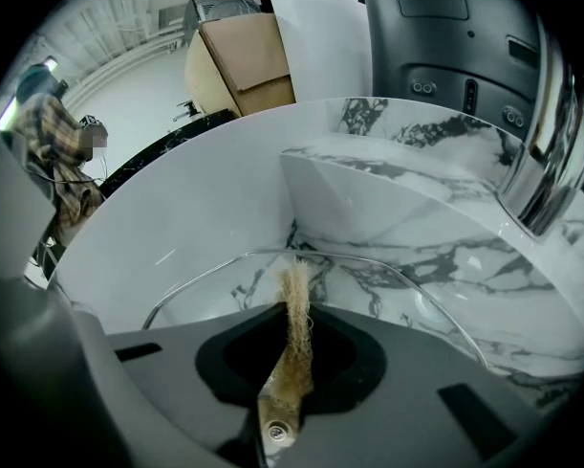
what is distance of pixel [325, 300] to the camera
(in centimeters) 15.2 centimeters.
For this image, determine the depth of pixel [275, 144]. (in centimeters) 12.1 centimeters.
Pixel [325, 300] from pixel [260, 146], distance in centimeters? 16.9 centimeters.
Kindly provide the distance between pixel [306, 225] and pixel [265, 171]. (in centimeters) 8.2 centimeters.
